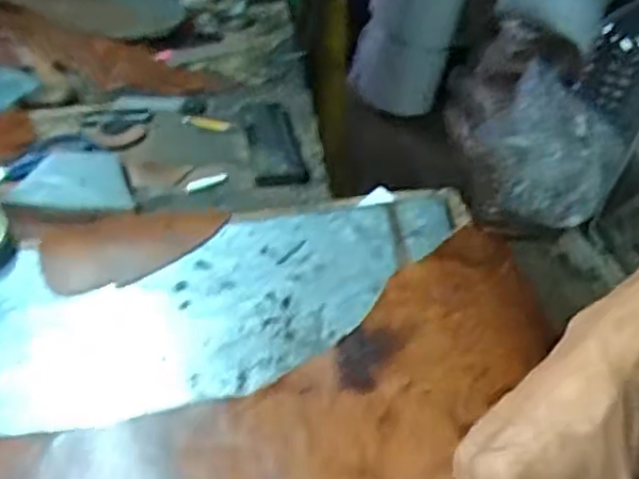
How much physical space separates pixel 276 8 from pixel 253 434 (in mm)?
754

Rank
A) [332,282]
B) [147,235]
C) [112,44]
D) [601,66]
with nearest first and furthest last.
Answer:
[332,282]
[147,235]
[112,44]
[601,66]

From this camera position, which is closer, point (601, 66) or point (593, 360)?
point (593, 360)

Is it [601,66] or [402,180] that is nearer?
[601,66]

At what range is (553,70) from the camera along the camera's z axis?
1766 millimetres

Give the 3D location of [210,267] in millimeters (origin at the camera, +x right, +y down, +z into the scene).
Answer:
(-92, 23, 591)

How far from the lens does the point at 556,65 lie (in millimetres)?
1762

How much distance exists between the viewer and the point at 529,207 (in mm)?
1739

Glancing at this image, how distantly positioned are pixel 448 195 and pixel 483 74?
4.654 ft

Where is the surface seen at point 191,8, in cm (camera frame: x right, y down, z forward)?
(-19.1, -34.5, 103.4)

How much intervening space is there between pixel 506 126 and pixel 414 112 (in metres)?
0.498

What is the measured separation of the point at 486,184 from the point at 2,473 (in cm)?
150.9

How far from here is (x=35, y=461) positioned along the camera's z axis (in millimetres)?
469

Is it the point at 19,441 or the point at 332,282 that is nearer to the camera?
the point at 19,441

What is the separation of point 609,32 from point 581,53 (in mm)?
80

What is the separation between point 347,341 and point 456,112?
1656 mm

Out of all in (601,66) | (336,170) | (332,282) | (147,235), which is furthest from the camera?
(336,170)

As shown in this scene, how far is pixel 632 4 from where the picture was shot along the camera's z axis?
1660 millimetres

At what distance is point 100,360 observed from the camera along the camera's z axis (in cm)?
53.6

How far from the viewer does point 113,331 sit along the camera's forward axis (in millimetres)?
554

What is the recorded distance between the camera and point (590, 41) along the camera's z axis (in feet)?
5.622

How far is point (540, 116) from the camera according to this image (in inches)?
69.29

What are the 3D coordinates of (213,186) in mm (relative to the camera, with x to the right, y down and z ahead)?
(-107, -54, 705)
